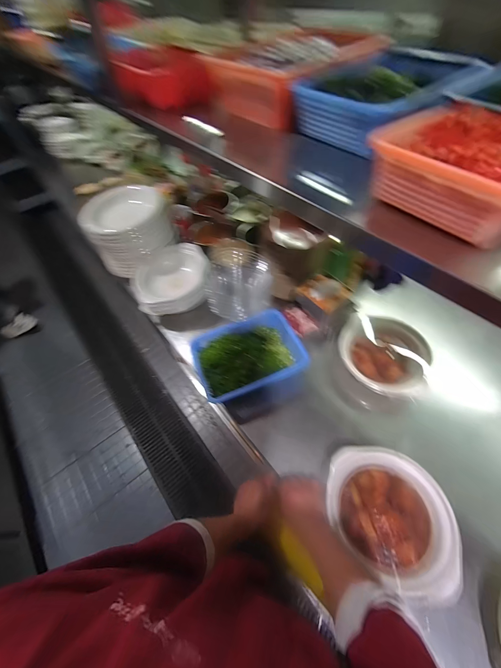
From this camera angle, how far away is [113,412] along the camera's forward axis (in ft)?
5.09

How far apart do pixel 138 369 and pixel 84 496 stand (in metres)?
0.70

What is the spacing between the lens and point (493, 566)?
21.52 inches

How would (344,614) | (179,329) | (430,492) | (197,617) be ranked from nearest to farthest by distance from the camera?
(197,617) < (344,614) < (430,492) < (179,329)

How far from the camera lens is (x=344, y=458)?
608 millimetres

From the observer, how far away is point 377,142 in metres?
0.34

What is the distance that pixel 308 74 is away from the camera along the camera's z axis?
49.9 centimetres

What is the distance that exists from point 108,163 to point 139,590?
199.2 centimetres

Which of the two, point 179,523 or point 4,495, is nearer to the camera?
point 179,523

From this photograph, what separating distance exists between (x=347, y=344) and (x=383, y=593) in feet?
1.79

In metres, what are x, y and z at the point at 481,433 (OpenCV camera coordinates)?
(0.591, 0.254, 0.679)

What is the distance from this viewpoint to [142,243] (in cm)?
98.4

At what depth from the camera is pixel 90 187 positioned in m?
1.39

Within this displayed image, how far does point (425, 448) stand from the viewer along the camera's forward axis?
0.68 meters

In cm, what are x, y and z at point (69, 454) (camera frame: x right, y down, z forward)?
(-97.2, 64.8, 142.7)

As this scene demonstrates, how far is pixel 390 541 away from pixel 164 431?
1242mm

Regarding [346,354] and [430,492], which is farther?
[346,354]

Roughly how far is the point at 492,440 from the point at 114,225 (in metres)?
1.35

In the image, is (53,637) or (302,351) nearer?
(53,637)

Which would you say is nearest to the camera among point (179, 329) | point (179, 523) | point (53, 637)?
point (53, 637)

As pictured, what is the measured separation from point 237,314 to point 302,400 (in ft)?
1.19

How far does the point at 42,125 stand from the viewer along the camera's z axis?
167.6 centimetres

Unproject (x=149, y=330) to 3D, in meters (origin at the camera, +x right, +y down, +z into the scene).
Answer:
(-0.666, -0.020, 1.749)
